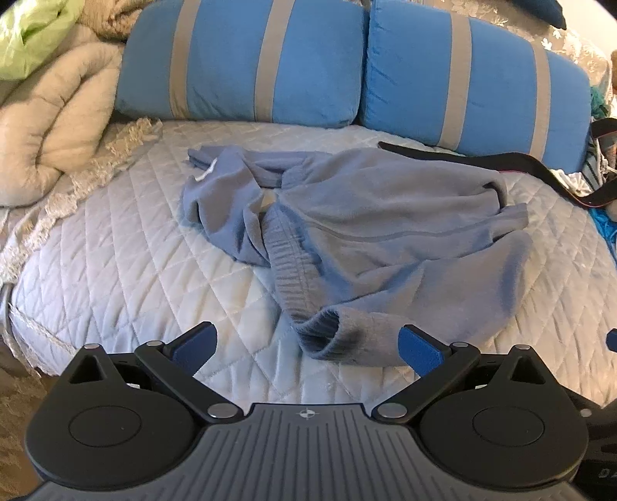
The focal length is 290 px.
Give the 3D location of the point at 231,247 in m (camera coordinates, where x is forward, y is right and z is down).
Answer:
(0.301, -0.080, -0.013)

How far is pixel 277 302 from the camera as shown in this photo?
26.7 cm

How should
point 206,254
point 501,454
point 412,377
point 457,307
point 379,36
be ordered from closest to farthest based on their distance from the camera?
point 501,454 → point 412,377 → point 457,307 → point 206,254 → point 379,36

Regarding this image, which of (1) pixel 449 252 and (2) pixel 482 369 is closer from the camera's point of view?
(2) pixel 482 369

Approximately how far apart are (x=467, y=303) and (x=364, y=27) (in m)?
0.597

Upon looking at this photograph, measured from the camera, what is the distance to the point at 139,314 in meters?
0.251

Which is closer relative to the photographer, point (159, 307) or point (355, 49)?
point (159, 307)

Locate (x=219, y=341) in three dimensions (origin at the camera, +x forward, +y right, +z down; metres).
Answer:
(0.238, -0.076, 0.072)

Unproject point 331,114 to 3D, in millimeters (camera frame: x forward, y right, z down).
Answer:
(543, 53, -302)

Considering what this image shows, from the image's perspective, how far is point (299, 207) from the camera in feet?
0.961

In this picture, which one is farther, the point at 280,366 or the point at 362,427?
the point at 280,366

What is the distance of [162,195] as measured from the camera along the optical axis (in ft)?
1.293

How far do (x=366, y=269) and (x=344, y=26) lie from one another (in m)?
0.543

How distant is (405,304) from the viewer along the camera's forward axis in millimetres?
242

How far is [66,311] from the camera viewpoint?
0.248 metres

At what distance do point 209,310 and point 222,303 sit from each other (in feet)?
0.047

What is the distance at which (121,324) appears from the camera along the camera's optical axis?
9.58 inches

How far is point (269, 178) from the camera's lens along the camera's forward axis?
398mm

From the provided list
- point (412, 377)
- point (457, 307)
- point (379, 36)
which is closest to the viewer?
point (412, 377)

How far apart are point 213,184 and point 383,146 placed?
0.329 m

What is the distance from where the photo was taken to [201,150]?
486mm

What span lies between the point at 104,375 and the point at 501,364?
0.124 m

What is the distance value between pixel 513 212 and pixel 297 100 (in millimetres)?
459
